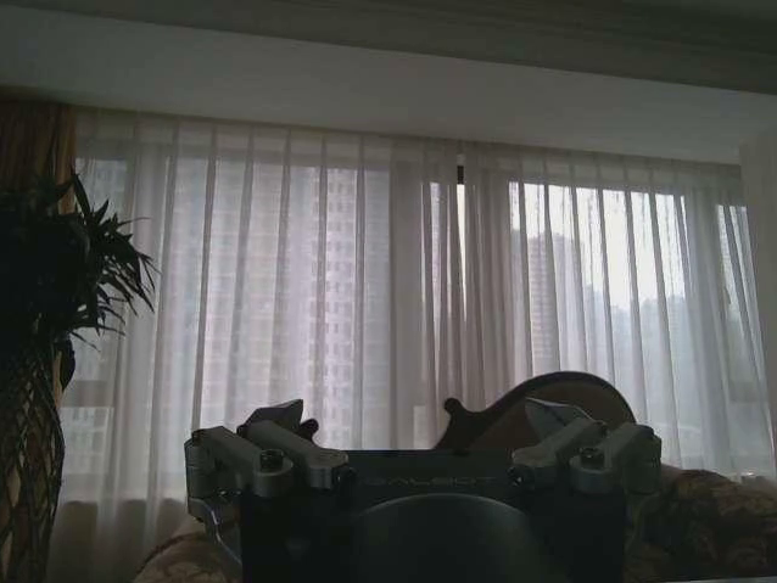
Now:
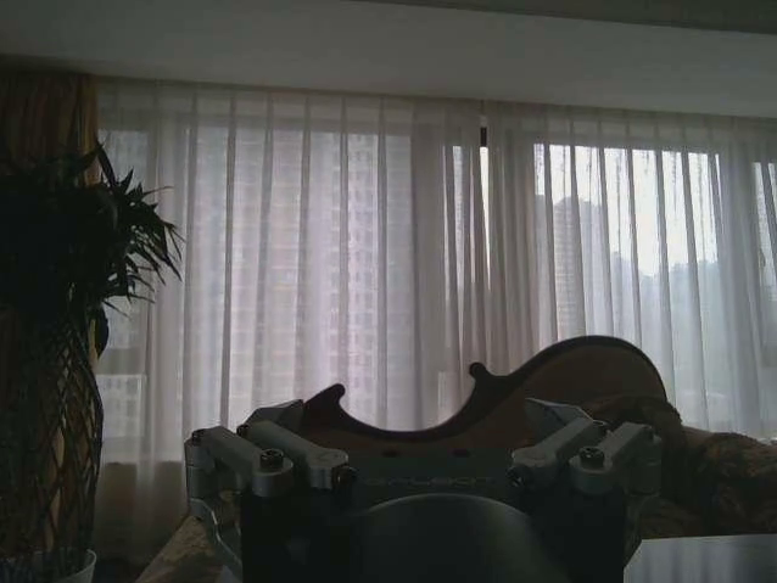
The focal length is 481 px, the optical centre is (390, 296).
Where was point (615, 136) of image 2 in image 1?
[587, 177]
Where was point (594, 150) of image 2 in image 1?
[567, 189]
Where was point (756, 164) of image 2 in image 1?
[719, 207]
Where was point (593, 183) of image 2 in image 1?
[566, 220]
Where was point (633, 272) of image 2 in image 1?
[606, 306]
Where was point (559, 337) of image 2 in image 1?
[534, 373]
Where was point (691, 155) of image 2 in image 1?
[658, 196]
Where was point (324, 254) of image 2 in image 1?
[301, 286]
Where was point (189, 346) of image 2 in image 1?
[160, 378]
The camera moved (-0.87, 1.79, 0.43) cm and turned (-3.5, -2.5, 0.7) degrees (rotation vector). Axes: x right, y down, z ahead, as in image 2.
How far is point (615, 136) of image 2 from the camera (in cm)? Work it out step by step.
Match in image 1: (587, 177)
Lens distortion: small
With the camera's turn undone = (587, 177) rotated by (3.5, 2.5, -0.7) degrees = (614, 140)
Parallax in y = 140 - 136 = 4 px, too small to triangulate
Depth by eye: about 264.8 cm
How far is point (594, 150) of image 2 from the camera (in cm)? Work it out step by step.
Match in image 1: (567, 189)
Lens distortion: small
With the camera's turn undone = (567, 189) rotated by (3.5, 2.5, -0.7) degrees = (593, 153)
Parallax in y = 153 - 150 = 3 px, too small to triangulate
Depth by eye: about 262.7 cm
